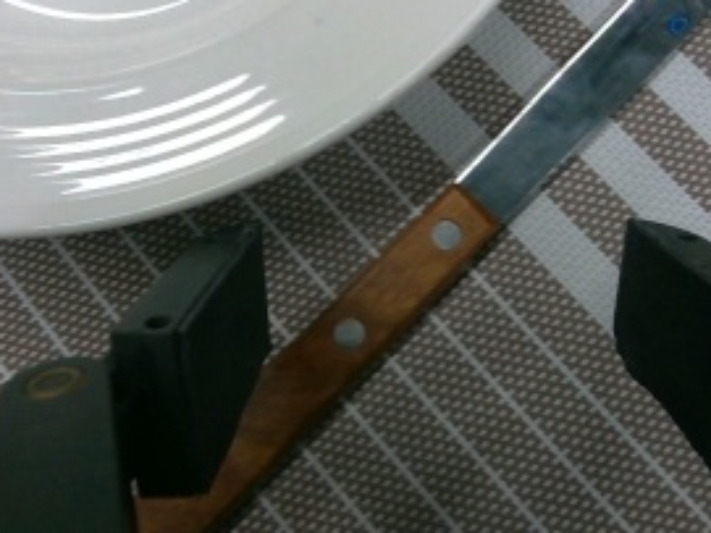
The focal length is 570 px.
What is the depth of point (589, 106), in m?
0.13
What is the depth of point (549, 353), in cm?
12.1
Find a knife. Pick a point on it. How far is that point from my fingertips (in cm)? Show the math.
Where the fingertips would meet: at (447, 256), depth ≈ 11.4 cm
Knife: at (326, 358), depth ≈ 12.0 cm
Ahead = object depth - fingertip depth = 12.0 - 11.4 = 0.6 cm
Right of the fingertips ≈ -2.5 cm
Down from the fingertips ≈ 2.2 cm
Total distance = √(ahead² + right² + down²) = √(0.6² + (-2.5)² + 2.2²) = 3.4 cm
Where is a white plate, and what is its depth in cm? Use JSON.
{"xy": [111, 53], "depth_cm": 11.9}
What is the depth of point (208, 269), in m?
0.08
